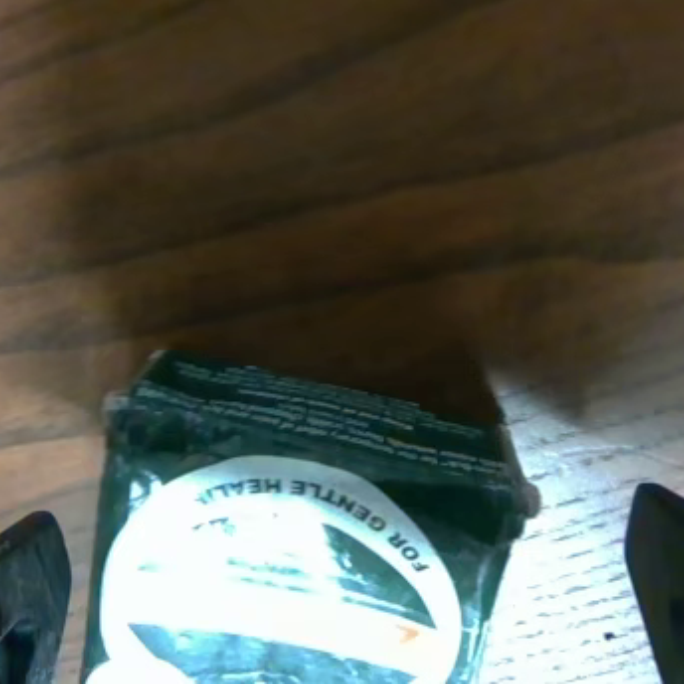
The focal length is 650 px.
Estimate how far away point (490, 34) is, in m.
0.101
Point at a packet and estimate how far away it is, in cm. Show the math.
Position in the image: (311, 508)
Edge pixels: (100, 515), (508, 550)
Apparent size = sqrt((508 - 100)^2 + (550 - 515)^2) = 409 px
Physical size ≈ 5.9 cm
Depth = focal length * physical size / apparent size = 650 * 5.9 / 409 = 9.4 cm
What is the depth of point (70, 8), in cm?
10.4
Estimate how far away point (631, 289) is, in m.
0.108
